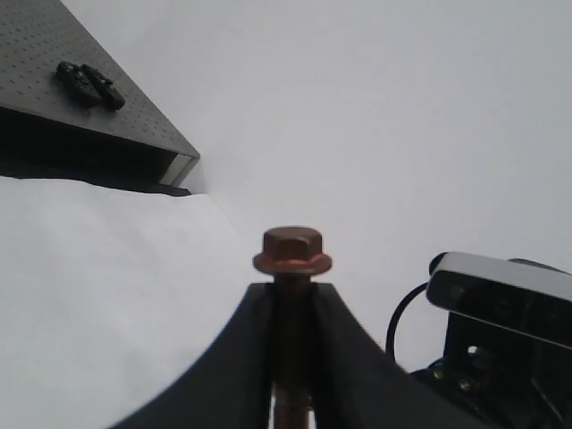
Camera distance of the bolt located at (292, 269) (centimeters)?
10.3 cm
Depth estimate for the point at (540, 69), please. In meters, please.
0.612 m
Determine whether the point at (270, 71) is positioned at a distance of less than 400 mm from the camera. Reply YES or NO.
NO
